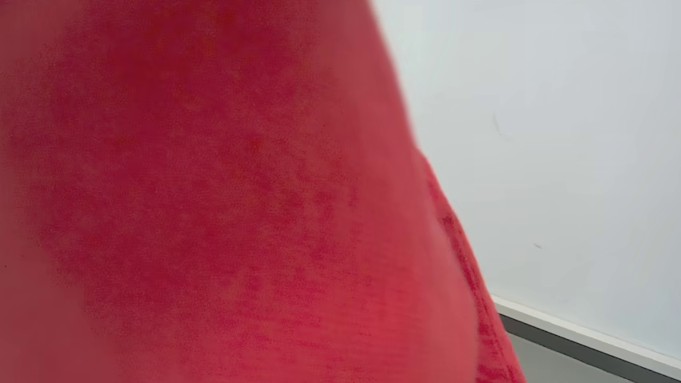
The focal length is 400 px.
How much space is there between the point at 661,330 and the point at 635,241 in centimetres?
14.8

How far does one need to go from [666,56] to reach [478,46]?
204 mm

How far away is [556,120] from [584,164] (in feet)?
0.215

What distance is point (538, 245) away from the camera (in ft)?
1.854

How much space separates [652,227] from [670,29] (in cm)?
22.3

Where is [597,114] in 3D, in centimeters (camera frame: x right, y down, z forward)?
(29.4, -8.9, 43.9)

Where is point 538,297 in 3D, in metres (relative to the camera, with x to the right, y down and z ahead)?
(0.325, 0.172, 0.601)

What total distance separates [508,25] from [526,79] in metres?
0.066

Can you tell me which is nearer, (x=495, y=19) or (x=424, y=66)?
(x=495, y=19)

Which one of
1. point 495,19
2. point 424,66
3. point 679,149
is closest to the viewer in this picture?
point 679,149

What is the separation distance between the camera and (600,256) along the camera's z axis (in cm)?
50.3

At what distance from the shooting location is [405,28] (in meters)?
0.572

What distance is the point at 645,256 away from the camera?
46.1 cm

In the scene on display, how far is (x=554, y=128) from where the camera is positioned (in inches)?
18.92

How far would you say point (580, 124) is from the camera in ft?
1.500

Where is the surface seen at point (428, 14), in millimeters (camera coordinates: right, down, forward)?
(115, -230, 538)

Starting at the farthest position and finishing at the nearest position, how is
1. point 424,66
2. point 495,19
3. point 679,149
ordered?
point 424,66
point 495,19
point 679,149

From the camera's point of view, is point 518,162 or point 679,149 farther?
point 518,162

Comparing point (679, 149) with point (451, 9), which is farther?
point (451, 9)

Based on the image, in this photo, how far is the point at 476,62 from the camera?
1.697 feet

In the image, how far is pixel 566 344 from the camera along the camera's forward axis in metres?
0.593

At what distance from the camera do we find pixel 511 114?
51.2cm

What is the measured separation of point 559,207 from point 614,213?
0.068 meters
